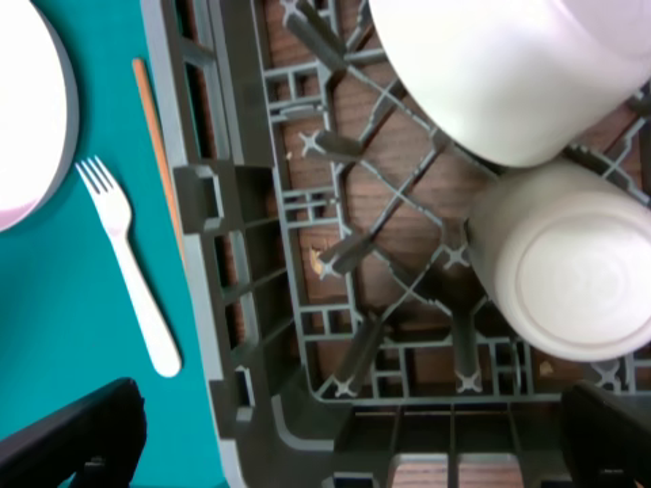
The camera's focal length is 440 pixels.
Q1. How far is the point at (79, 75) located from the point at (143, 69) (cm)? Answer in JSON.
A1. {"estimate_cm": 5.2}

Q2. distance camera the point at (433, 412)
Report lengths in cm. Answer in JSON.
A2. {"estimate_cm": 25.5}

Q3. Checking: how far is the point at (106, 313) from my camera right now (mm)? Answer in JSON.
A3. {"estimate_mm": 333}

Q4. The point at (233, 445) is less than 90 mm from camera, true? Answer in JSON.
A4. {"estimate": false}

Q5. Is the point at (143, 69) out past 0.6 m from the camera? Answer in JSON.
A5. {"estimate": false}

